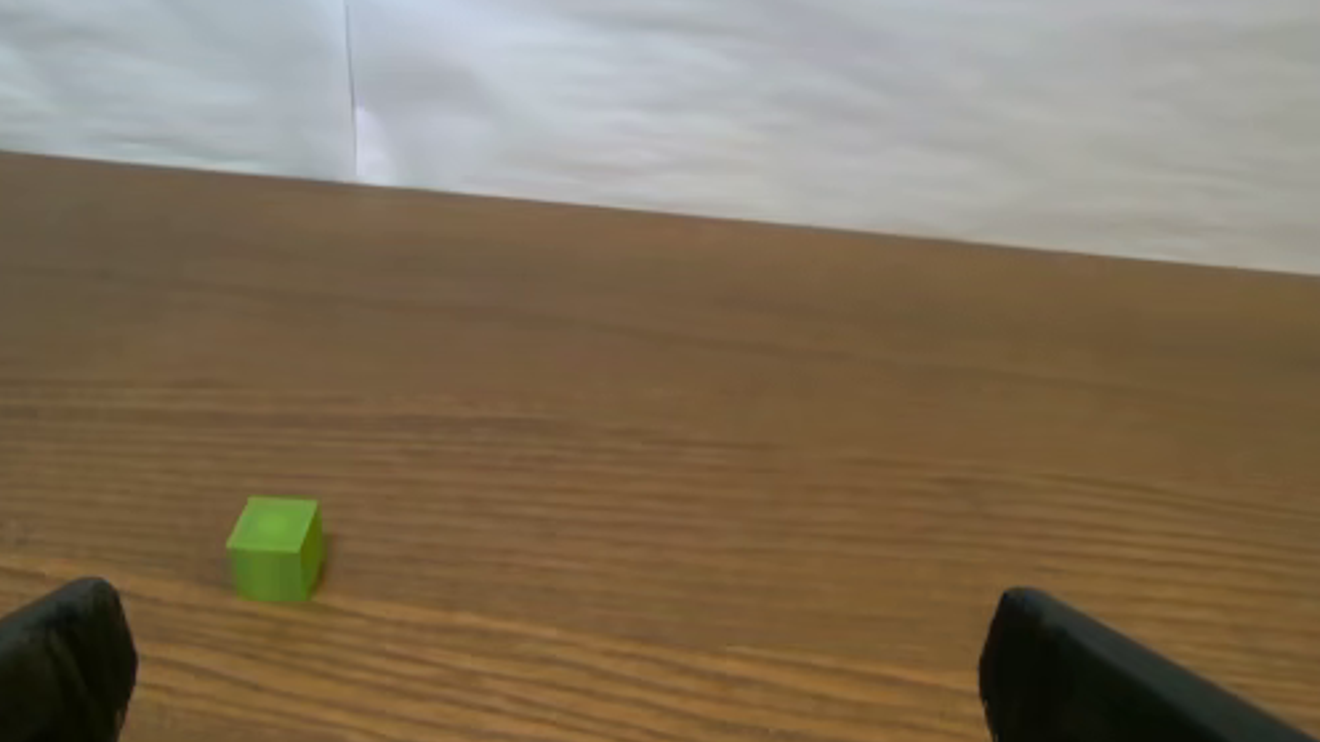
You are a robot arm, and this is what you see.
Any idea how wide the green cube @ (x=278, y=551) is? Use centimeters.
3.3 cm or so.

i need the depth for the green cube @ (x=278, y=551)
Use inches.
12.0 in, roughly.

